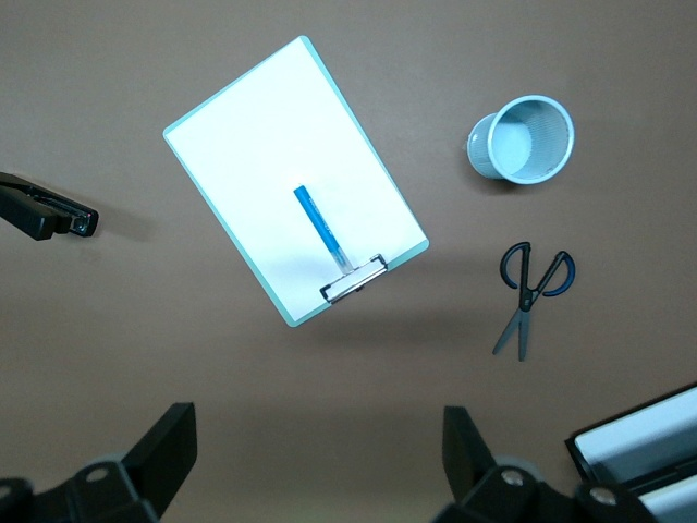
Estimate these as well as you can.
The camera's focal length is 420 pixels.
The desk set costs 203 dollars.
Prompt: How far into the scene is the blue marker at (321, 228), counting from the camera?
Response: It's 21.1 inches away.

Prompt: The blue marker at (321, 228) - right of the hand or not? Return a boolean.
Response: False

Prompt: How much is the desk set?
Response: 203 dollars

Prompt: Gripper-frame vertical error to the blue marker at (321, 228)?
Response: Moving 2.4 inches up aligns it.

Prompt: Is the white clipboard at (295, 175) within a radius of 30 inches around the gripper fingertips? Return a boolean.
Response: True

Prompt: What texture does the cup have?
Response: A fine mesh

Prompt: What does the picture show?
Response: A robot gripper's view of a brown surface with a clipboard holding a blue pen, a mesh cup, open scissors, a black stapler-like object at the left and a dark-edged object in the lower right corner.

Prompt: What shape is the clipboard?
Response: Rectangular

